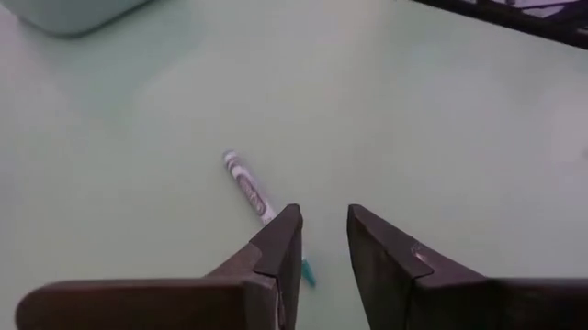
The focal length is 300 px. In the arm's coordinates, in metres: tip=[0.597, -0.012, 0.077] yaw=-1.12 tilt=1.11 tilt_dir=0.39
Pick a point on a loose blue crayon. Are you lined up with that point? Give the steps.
Loose blue crayon: at (245, 186)
Going straight down, the gripper lands at: (304, 281)
Gap right in the picture ≈ -0.035 m
Gap up in the picture ≈ 0.055 m
Picture right, in the arm's axes = (cos(yaw), sin(yaw)) = (cos(-1.12), sin(-1.12)) = (0.436, -0.900)
Picture up, in the arm's axes = (-sin(yaw), cos(yaw)) = (0.900, 0.436)
Move = gap right × picture right + gap up × picture up = -0.035 × (0.436, -0.900) + 0.055 × (0.900, 0.436) = (0.034, 0.055) m
Target = tip + move = (0.597, -0.012) + (0.034, 0.055) = (0.631, 0.043) m
Distance to move = √(0.034² + 0.055²) = 0.065 m
Lined up (within 0.02 m)? 0.065 ≥ 0.02, so no
